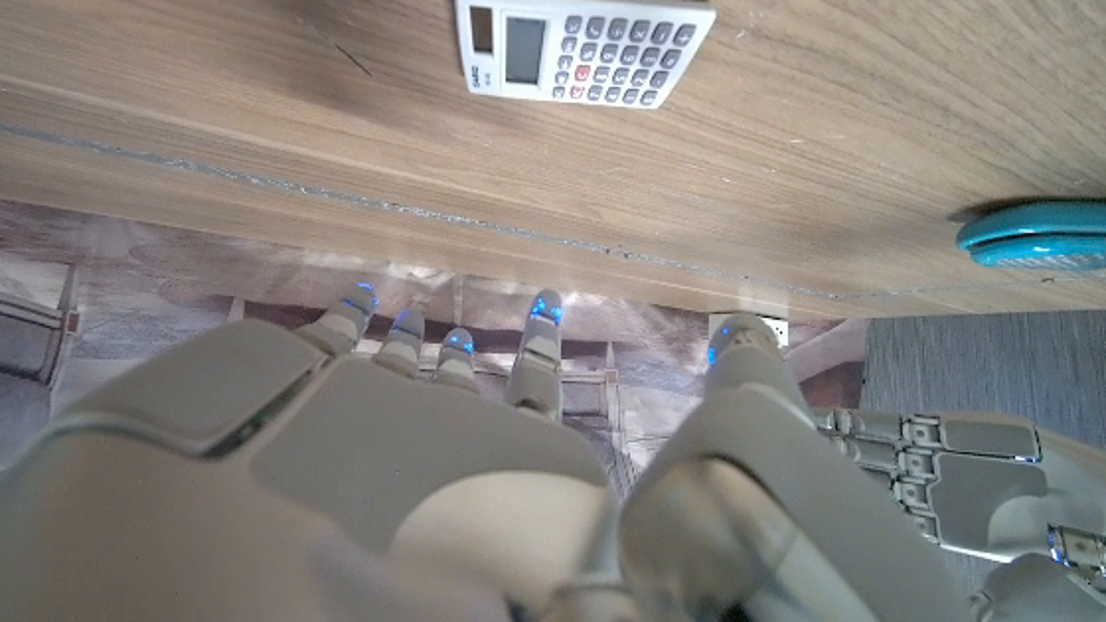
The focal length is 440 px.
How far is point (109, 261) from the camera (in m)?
0.516
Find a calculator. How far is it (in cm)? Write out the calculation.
Position in the image: (567, 46)
Edges: (459, 36), (691, 56)
Span in pixels = sqrt((691 - 459)^2 + (56 - 36)^2) = 233 px
True span: about 8.4 cm
Distance from the camera = focal length * true span / span in pixels = 440 * 8.4 / 233 = 15.9 cm
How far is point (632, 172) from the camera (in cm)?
27.5
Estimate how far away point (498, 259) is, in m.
0.553
